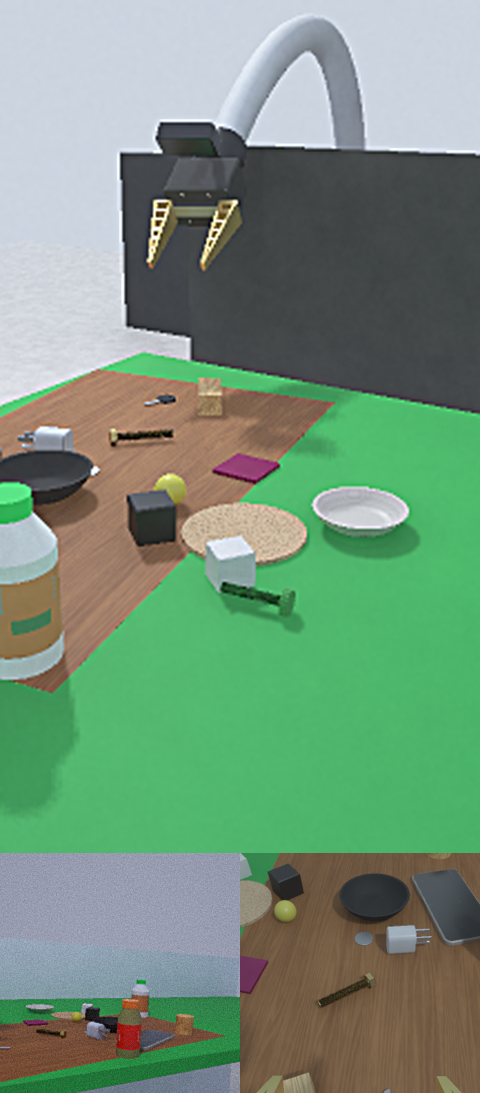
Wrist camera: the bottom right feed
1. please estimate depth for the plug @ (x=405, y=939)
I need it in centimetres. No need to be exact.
37 cm
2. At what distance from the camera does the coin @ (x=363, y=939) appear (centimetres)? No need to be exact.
41 cm
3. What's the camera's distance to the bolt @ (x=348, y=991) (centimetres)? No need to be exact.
34 cm
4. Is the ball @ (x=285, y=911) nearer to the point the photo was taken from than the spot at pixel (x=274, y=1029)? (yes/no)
no
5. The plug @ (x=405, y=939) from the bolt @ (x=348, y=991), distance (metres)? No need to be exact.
0.09 m
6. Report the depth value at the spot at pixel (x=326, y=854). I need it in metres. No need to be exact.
0.54 m
